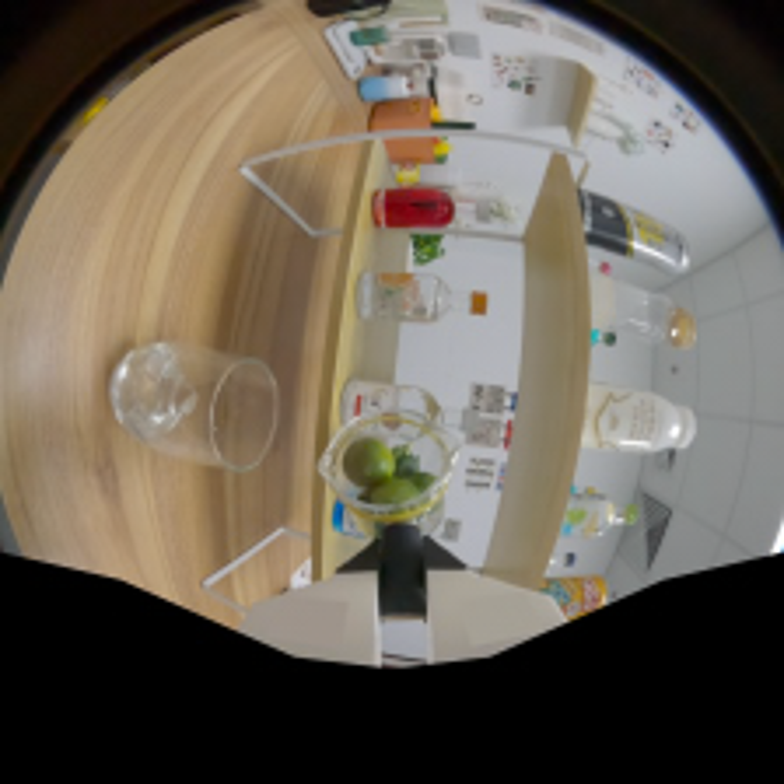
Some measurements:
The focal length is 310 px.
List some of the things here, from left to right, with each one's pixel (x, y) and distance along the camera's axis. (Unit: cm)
1. clear drinking glass: [183, 400]; 12.5 cm
2. clear glass bottle: [379, 295]; 21.6 cm
3. red bottle: [390, 208]; 22.2 cm
4. orange container: [582, 593]; 18.9 cm
5. white bottle: [614, 418]; 17.8 cm

